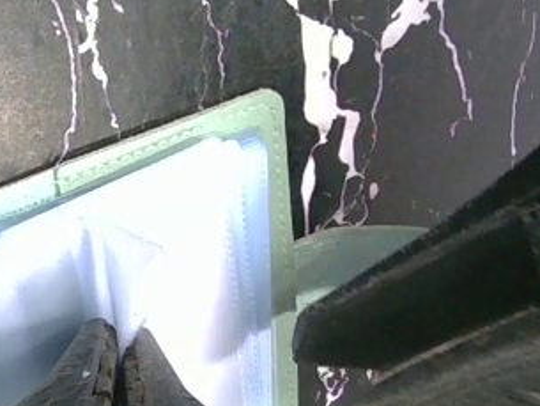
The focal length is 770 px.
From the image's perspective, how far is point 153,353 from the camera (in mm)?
122

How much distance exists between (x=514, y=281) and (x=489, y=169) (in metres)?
0.10

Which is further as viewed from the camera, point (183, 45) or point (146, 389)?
point (183, 45)

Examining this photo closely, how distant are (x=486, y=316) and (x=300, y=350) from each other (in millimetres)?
40

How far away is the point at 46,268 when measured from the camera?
0.14 meters

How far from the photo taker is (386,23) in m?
0.20

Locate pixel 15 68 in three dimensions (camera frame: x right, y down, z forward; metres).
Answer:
(-0.045, -0.024, 0.132)

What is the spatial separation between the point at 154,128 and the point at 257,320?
0.06 m

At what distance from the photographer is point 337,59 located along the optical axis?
0.19 metres

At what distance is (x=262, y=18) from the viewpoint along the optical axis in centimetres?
17.0

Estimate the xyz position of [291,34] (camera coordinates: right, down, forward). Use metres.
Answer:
(0.004, -0.038, 0.178)

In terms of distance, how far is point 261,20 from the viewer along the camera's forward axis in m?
0.17

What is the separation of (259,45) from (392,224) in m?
0.08

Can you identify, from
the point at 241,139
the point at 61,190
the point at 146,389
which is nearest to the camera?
the point at 146,389

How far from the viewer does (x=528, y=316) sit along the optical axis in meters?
0.15

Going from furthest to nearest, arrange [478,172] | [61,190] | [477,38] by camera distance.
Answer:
[478,172] > [477,38] > [61,190]

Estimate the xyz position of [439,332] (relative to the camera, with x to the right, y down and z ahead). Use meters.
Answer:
(0.034, 0.027, 0.163)

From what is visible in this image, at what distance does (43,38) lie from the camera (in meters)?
0.13

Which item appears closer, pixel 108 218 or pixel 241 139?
pixel 108 218

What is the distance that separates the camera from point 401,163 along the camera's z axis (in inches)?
8.72

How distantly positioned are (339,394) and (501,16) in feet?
0.39

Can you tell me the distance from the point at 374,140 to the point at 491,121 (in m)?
0.05

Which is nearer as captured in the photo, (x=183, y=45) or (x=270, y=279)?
(x=183, y=45)
